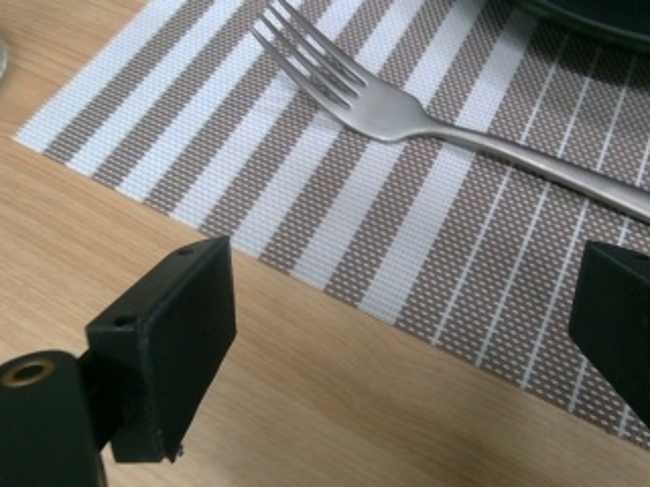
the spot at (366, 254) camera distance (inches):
5.2
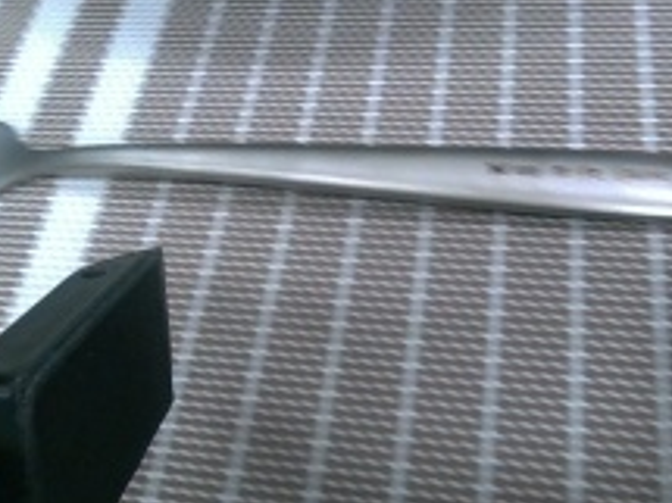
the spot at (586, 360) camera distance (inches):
4.1
